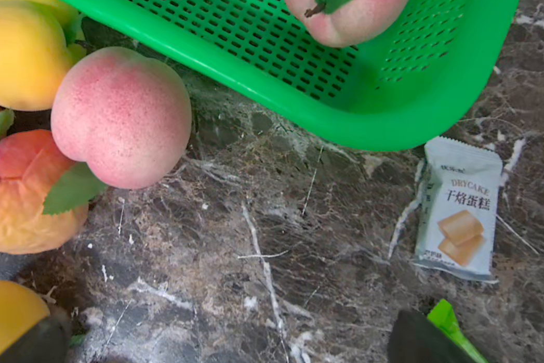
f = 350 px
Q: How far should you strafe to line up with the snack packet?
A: Right 0.150 metres.
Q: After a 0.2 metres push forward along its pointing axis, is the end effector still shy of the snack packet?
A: No.
